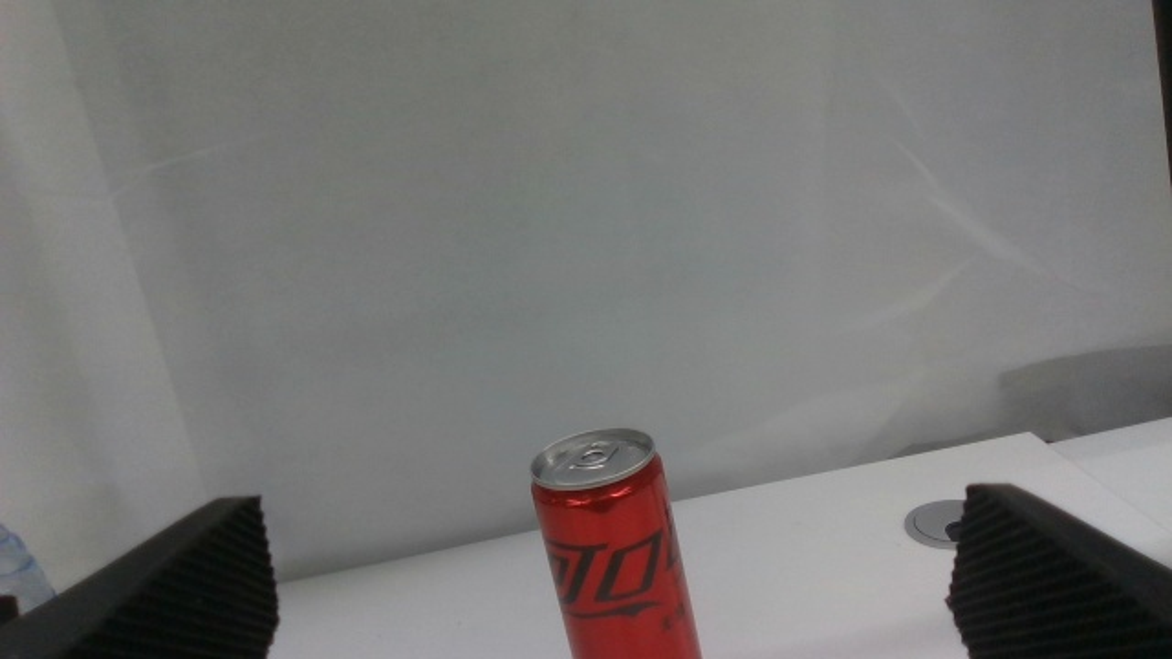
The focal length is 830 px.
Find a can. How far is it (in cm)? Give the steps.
Pixel: (614, 548)
Opposite edges: (550, 564), (675, 538)
Size in pixels = √((675 − 550)² + (564 − 538)²) = 128 px
Actual size ≈ 4.9 cm
Distance from the camera = focal length × actual size ÷ size in pixels = 830 × 4.9 ÷ 128 = 31.8 cm
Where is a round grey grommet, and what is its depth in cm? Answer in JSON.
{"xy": [944, 522], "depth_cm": 49.8}
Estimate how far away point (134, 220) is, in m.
0.545
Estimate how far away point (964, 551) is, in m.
0.117
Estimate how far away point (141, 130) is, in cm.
53.0
